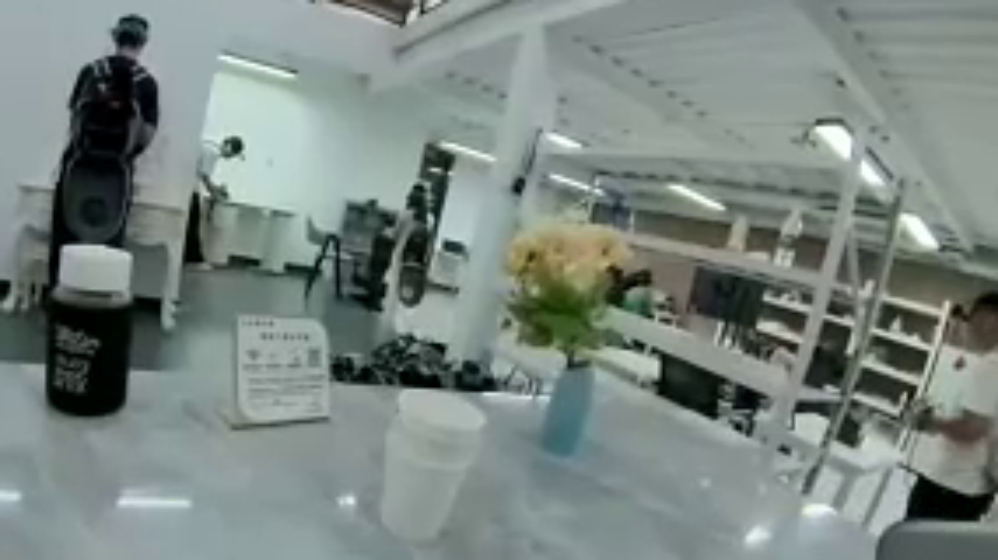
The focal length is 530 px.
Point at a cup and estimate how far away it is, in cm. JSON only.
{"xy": [428, 467], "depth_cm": 39.9}
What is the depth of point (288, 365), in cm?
57.3
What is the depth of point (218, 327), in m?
3.323
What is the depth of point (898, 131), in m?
2.856
